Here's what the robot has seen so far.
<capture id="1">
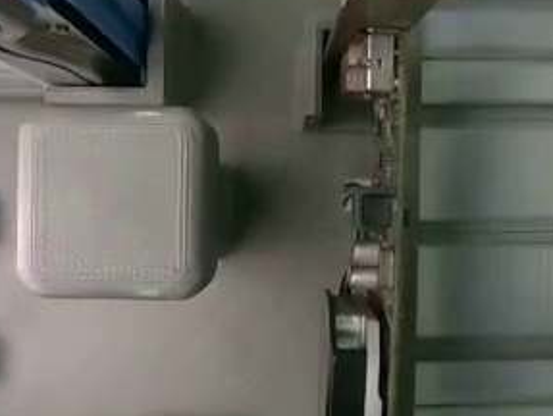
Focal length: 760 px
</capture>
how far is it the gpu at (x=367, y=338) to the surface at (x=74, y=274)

85 mm

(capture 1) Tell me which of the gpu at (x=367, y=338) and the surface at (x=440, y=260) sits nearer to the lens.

the gpu at (x=367, y=338)

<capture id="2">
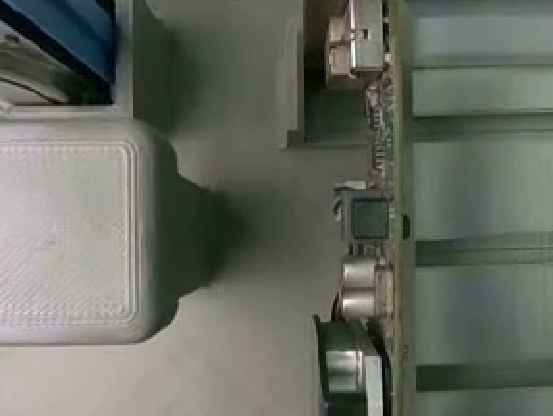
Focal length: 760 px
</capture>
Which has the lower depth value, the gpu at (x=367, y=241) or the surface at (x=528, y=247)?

the gpu at (x=367, y=241)

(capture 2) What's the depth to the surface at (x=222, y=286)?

237 mm

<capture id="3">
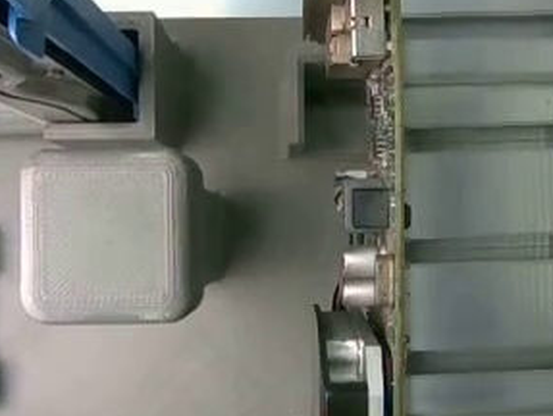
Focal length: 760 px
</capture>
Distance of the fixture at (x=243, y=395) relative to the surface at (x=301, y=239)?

58 mm

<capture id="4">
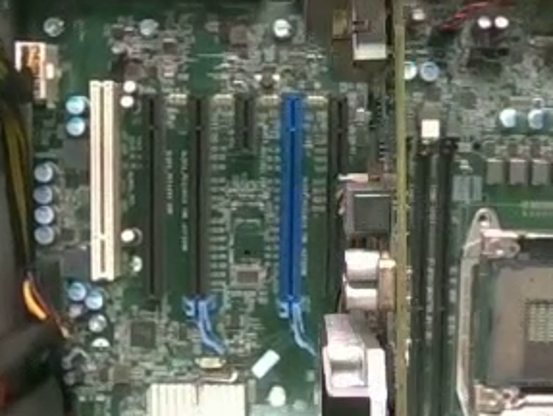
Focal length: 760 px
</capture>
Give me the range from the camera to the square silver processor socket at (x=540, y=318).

342 mm

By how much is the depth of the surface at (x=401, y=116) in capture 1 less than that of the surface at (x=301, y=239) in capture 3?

91 mm

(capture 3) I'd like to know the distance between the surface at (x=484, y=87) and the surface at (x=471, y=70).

8 mm

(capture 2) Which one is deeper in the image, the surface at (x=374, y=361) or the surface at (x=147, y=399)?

the surface at (x=147, y=399)

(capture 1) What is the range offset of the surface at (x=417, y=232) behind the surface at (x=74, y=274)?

144 mm

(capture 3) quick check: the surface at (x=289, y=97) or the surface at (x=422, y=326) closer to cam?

the surface at (x=289, y=97)

